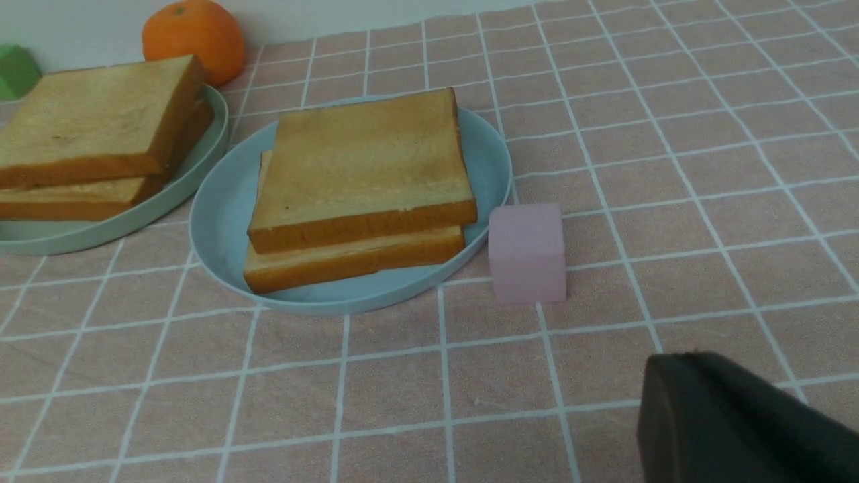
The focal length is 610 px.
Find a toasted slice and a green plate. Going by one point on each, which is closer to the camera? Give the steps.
Toasted slice: pixel (368, 176), depth ≈ 37.3 cm
Green plate: pixel (28, 237), depth ≈ 43.7 cm
Depths: 37.3 < 43.7
Closer: toasted slice
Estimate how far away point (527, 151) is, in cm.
43.7
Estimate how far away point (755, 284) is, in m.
0.331
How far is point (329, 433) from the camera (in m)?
0.301
